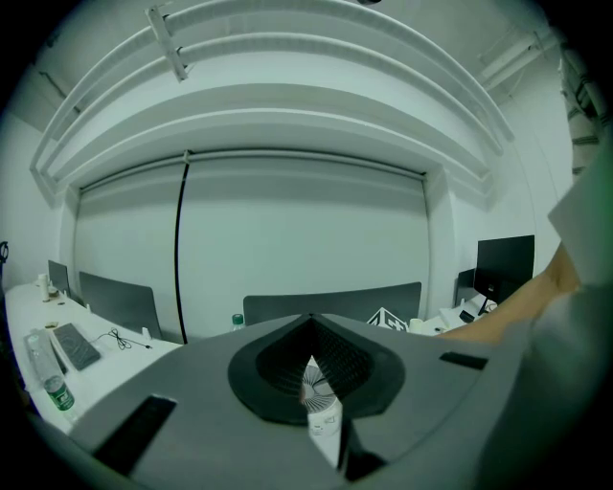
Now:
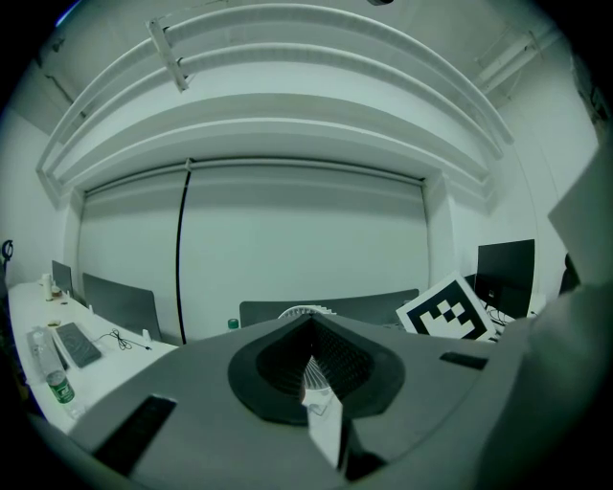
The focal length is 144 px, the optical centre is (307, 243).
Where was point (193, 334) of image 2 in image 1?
[195, 331]
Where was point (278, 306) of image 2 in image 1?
[282, 300]
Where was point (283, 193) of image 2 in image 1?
[285, 186]
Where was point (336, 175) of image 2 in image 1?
[338, 168]
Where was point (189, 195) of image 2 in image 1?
[187, 188]
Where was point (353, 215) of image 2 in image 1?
[355, 209]
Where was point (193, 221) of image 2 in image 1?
[192, 215]
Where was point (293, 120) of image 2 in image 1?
[295, 111]
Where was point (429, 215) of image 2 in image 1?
[430, 210]
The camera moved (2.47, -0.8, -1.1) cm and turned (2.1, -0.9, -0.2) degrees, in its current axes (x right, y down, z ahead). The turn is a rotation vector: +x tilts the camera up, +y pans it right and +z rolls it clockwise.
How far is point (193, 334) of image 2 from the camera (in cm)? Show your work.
Same point in image 1: (195, 331)
Lens distortion: too large to triangulate
Depth by eye ≈ 66.6 cm
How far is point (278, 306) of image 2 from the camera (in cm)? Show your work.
Same point in image 1: (282, 300)
Lens distortion: small
With the camera's turn undone = (282, 300) rotated by (-2.1, 0.9, 0.2) degrees = (284, 306)
Disparity in x = 284 − 278 = 6 px, too small to triangulate
Depth by eye ≈ 49.1 cm
